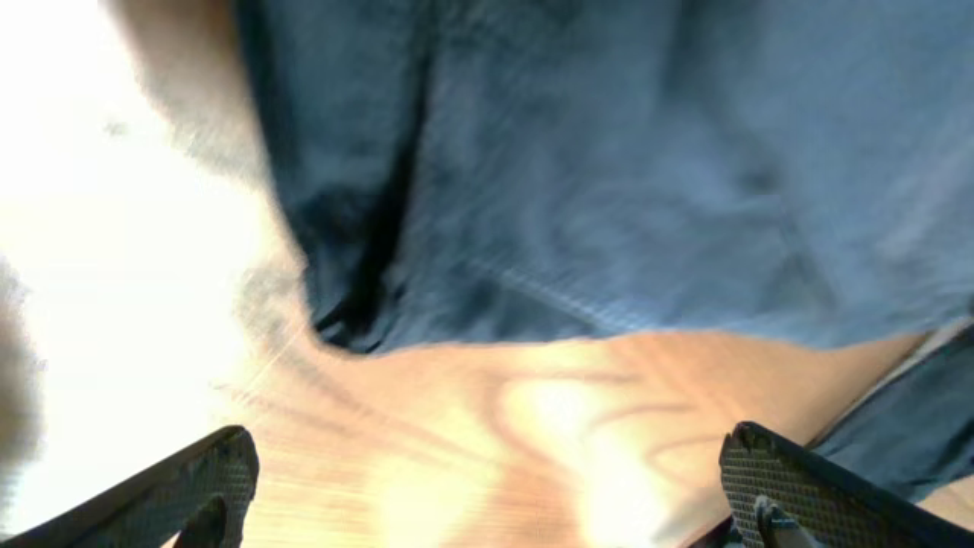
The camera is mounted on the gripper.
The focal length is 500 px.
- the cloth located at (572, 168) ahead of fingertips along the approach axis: 94 millimeters.
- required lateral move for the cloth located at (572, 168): Right.
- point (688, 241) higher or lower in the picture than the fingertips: Higher.
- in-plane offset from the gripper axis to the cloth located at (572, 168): Right: 28 millimeters, up: 31 millimeters.
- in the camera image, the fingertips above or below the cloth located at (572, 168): Below.
